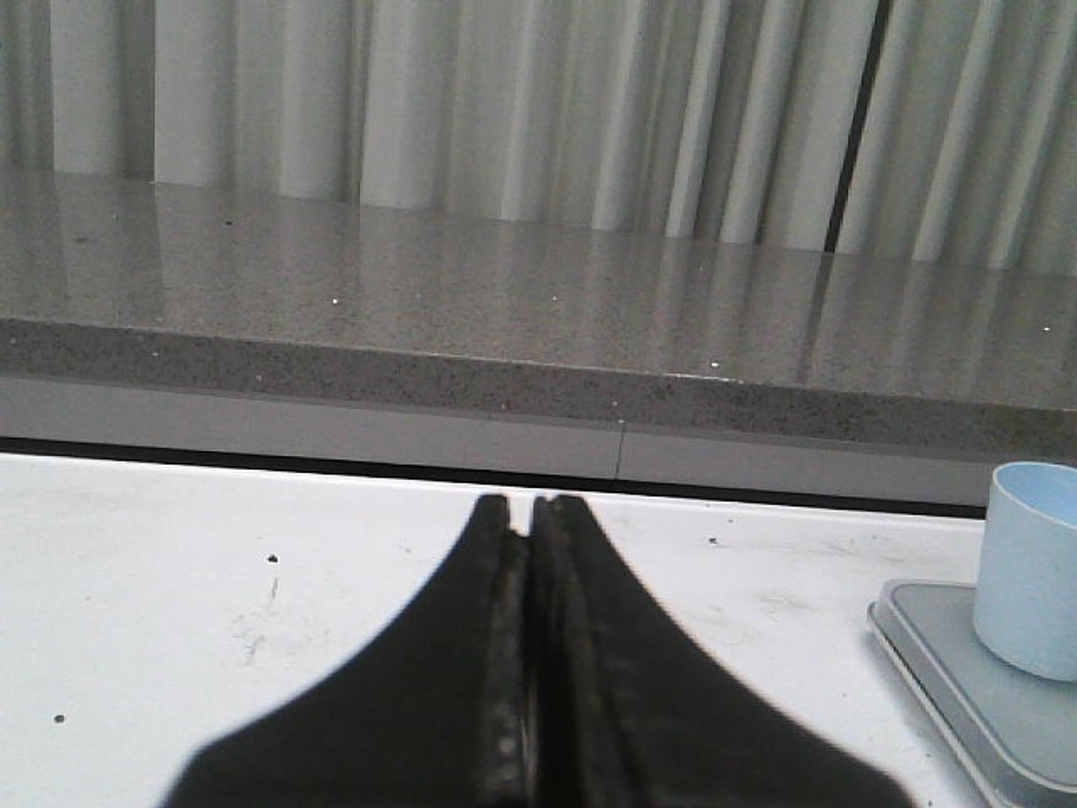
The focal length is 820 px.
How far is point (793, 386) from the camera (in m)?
0.586
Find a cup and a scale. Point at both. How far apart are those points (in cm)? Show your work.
Cup: at (1027, 584), depth ≈ 37.7 cm
Scale: at (1007, 722), depth ≈ 36.1 cm
Gap in the image plane ≈ 5.9 cm
Depth gap = 37.7 - 36.1 = 1.6 cm
Distance = sqrt(gap in the image plane^2 + depth gap^2) = sqrt(5.9^2 + 1.6^2) = 6.1 cm
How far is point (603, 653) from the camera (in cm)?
7.7
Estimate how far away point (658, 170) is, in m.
1.173
